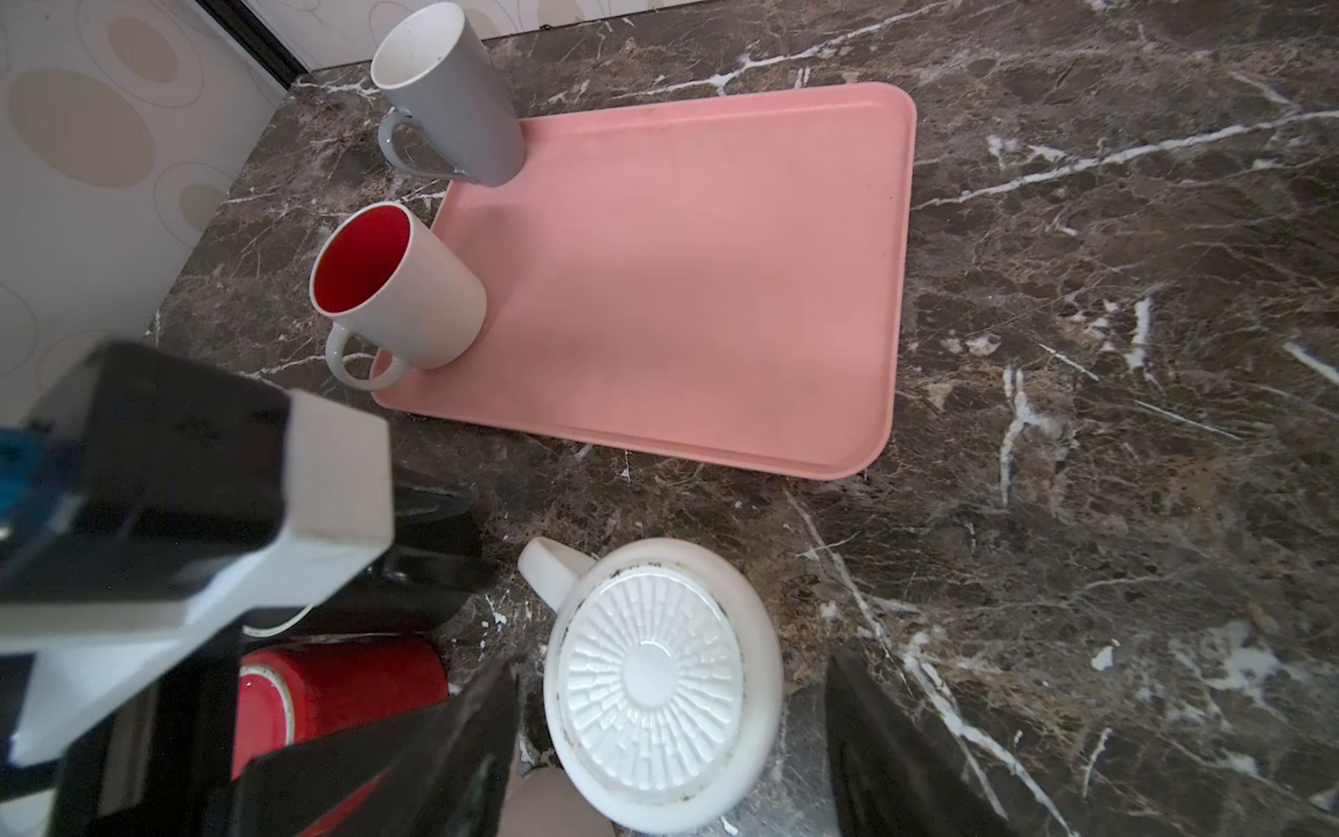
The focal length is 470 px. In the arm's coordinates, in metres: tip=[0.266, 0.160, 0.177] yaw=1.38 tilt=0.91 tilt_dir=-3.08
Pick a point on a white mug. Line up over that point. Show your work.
White mug: at (662, 664)
Where the gripper would land: (731, 658)
Gap right in the image ~ -0.026 m
Gap up in the image ~ -0.003 m
Image right, in the arm's axes = (cos(yaw), sin(yaw)) = (cos(1.38), sin(1.38)) = (0.190, 0.982)
Image up, in the arm's axes = (-sin(yaw), cos(yaw)) = (-0.982, 0.190)
Move = gap right * image right + gap up * image up = -0.026 * (0.190, 0.982) + (-0.003) * (-0.982, 0.190) = (-0.002, -0.026) m
New position = tip + move = (0.266, 0.160) + (-0.002, -0.026) = (0.264, 0.134) m
Distance to move = sqrt((-0.002)**2 + (-0.026)**2) = 0.026 m
Lined up before moving (within 0.02 m)? 0.026 >= 0.02, so no
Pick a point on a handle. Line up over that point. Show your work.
Handle: at (551, 565)
Where the gripper would land: (731, 658)
Gap right in the image ~ -0.074 m
Gap up in the image ~ 0.031 m
Image right, in the arm's axes = (cos(yaw), sin(yaw)) = (cos(1.38), sin(1.38)) = (0.190, 0.982)
Image up, in the arm's axes = (-sin(yaw), cos(yaw)) = (-0.982, 0.190)
Move = gap right * image right + gap up * image up = -0.074 * (0.190, 0.982) + 0.031 * (-0.982, 0.190) = (-0.045, -0.067) m
New position = tip + move = (0.266, 0.160) + (-0.045, -0.067) = (0.221, 0.093) m
Distance to move = sqrt((-0.045)**2 + (-0.067)**2) = 0.081 m
Lined up before moving (within 0.02 m)? 0.081 >= 0.02, so no
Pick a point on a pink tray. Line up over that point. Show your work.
Pink tray: at (685, 254)
Where the gripper would land: (731, 658)
Gap right in the image ~ -0.033 m
Gap up in the image ~ 0.238 m
Image right, in the arm's axes = (cos(yaw), sin(yaw)) = (cos(1.38), sin(1.38)) = (0.190, 0.982)
Image up, in the arm's axes = (-sin(yaw), cos(yaw)) = (-0.982, 0.190)
Move = gap right * image right + gap up * image up = -0.033 * (0.190, 0.982) + 0.238 * (-0.982, 0.190) = (-0.240, 0.013) m
New position = tip + move = (0.266, 0.160) + (-0.240, 0.013) = (0.026, 0.173) m
Distance to move = sqrt((-0.240)**2 + 0.013**2) = 0.240 m
Lined up before moving (within 0.02 m)? 0.240 >= 0.02, so no
